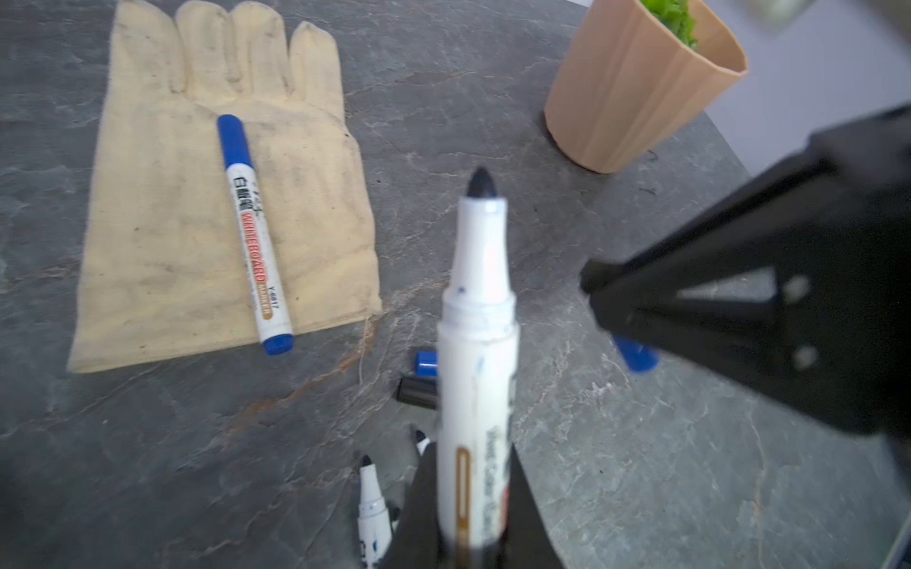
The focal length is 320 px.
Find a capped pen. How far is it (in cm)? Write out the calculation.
Location: (254, 236)
Endpoints: (227, 114), (280, 354)
Apparent span = √((280 - 227)² + (354 - 114)²) = 246 px
Actual span ≈ 13.9 cm
Distance = focal length × actual span / apparent span = 320 × 13.9 / 246 = 18.1 cm
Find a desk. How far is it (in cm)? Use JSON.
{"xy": [641, 468], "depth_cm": 21.6}
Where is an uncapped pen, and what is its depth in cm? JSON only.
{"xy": [476, 345], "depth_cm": 4.8}
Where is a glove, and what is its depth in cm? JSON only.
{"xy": [172, 247], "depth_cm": 16.6}
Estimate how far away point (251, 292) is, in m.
0.169
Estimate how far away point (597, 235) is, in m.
0.298
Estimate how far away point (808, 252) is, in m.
0.078
